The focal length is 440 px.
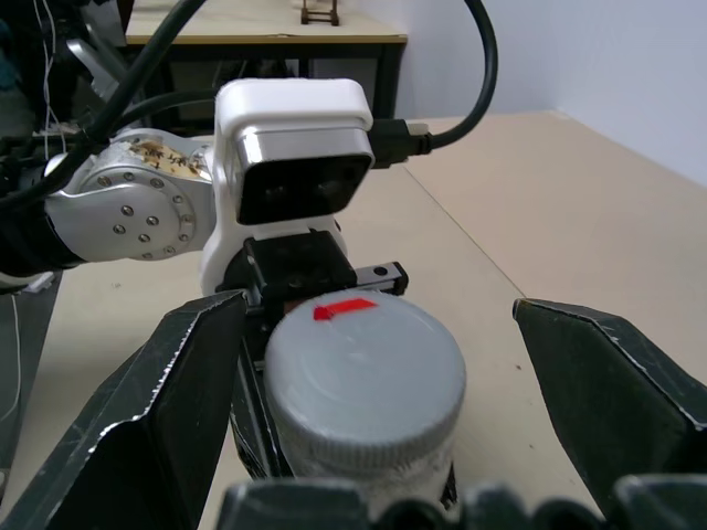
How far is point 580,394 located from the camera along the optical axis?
3.04 inches

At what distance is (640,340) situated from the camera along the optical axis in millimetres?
71

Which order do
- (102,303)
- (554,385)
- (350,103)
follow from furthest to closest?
(102,303)
(350,103)
(554,385)

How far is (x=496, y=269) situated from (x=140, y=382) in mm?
398

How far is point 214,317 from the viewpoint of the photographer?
0.08m

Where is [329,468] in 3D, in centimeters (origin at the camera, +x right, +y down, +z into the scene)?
(-0.3, 4.0, 8.4)

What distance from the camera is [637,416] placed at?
0.211ft

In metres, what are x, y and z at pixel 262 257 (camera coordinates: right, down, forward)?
(-0.029, -0.002, 0.152)

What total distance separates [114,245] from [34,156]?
5.7 cm

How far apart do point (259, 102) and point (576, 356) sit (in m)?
0.10

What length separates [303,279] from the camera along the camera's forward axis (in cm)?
14.9

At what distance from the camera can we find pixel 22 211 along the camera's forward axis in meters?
0.20

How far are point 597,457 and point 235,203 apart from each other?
0.366 ft

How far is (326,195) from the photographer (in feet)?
0.47

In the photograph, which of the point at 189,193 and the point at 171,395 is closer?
the point at 171,395

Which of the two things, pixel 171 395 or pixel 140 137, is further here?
pixel 140 137

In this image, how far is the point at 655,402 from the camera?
0.06 m

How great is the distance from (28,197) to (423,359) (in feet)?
0.61

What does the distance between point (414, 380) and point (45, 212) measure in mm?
192

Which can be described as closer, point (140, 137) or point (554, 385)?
point (554, 385)

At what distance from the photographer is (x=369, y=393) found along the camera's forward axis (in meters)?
0.09

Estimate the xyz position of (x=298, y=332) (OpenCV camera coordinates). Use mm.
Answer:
(-11, 17, 105)

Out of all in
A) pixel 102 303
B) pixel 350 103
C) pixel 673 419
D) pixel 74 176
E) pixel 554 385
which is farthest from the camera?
pixel 102 303
